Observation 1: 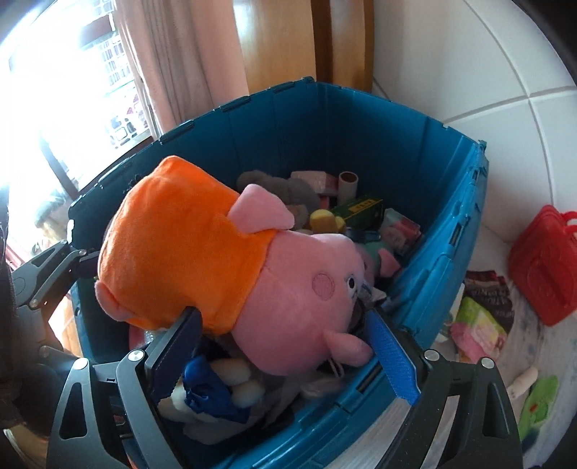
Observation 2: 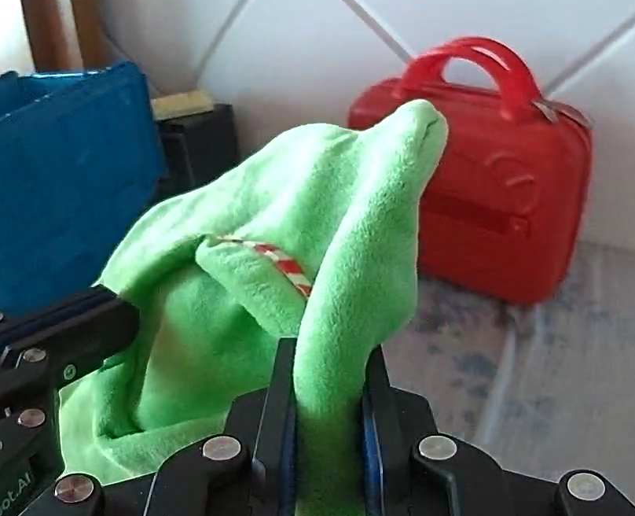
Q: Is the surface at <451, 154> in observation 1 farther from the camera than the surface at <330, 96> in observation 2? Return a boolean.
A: false
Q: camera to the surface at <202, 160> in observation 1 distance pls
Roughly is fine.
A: ~0.34 m
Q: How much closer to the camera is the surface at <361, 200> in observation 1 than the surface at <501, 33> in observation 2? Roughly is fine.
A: 0.07 m
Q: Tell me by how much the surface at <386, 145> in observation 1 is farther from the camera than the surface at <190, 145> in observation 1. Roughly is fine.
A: ~0.07 m
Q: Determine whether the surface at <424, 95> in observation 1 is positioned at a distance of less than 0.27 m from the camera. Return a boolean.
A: false
